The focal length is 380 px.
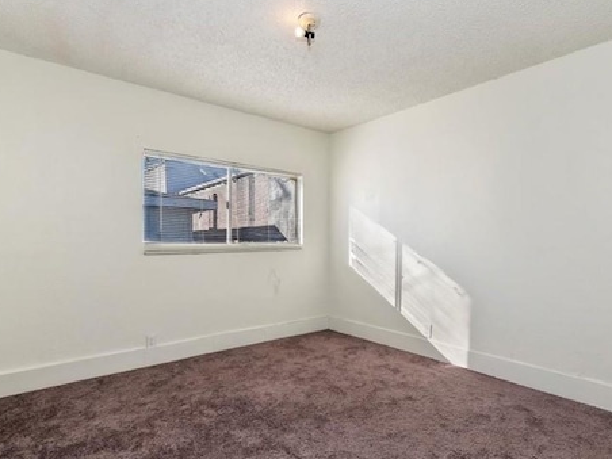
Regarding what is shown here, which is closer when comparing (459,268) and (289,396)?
(289,396)

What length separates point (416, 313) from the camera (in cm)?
365

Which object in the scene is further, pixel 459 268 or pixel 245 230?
pixel 245 230

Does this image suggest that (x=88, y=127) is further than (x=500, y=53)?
Yes

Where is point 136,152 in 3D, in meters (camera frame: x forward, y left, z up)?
(3.43, 1.47, 0.66)

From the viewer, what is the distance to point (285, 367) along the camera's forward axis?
3.31 m

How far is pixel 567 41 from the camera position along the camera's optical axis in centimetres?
251

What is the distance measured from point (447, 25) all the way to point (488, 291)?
2042 mm

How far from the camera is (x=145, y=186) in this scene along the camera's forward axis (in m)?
3.53

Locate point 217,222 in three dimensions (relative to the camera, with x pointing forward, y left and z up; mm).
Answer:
(3960, 903, 58)

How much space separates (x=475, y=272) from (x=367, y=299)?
4.49 ft

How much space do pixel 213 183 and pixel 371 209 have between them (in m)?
1.71

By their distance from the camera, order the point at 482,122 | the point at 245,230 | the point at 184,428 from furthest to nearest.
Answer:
the point at 245,230 > the point at 482,122 > the point at 184,428

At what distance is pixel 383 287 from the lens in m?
4.02

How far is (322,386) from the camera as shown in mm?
2857

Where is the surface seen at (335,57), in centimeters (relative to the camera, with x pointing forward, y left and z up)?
(283, -22, 125)

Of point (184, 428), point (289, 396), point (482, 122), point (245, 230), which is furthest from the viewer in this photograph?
point (245, 230)

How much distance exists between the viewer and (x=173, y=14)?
2.36m

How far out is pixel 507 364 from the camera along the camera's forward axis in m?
2.92

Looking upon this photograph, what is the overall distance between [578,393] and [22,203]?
4.24 m

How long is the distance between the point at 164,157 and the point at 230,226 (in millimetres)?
921

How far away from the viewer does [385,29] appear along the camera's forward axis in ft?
7.99

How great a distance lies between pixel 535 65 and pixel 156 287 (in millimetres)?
3623
